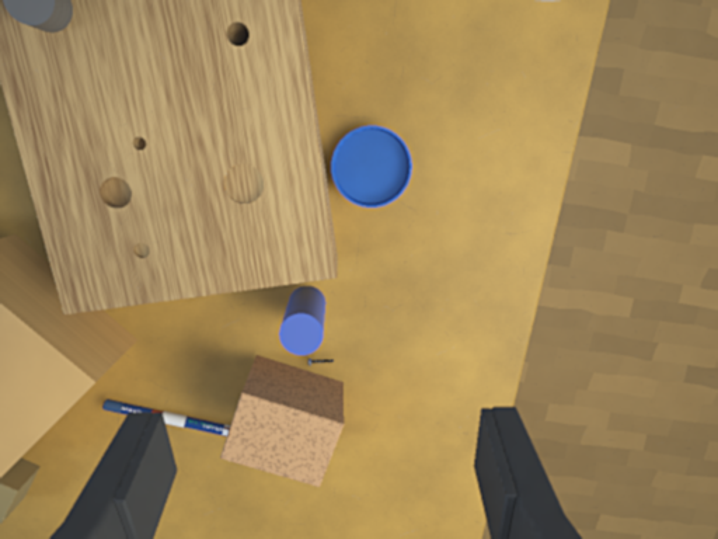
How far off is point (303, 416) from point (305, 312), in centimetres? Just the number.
6.8
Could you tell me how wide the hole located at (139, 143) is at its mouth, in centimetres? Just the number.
0.8
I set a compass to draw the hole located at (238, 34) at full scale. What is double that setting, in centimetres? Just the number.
1.2
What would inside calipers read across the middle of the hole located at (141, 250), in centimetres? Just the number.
0.9
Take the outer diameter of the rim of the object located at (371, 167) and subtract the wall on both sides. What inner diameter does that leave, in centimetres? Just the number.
5.1
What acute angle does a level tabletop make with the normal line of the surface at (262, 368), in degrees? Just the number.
0
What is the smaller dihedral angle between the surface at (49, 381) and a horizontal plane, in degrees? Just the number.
0
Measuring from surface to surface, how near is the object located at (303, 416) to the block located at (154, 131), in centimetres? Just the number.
6.4
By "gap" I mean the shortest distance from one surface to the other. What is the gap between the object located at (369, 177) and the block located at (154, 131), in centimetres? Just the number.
0.4
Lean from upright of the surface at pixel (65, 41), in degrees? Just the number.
90
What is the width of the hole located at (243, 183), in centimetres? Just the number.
2.3
